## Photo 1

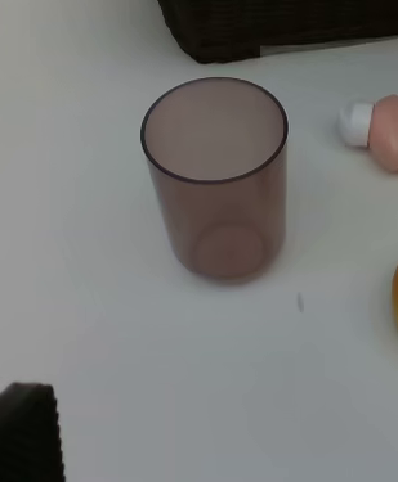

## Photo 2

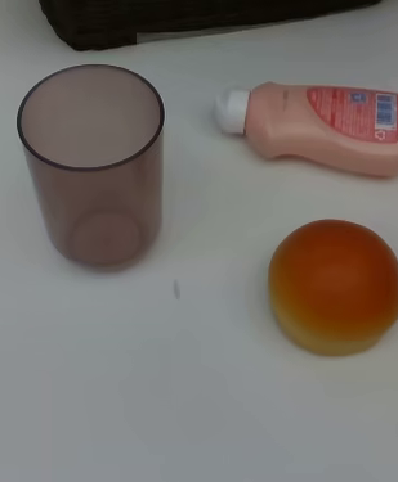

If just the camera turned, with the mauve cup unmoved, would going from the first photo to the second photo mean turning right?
yes

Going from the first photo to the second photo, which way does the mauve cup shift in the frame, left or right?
left

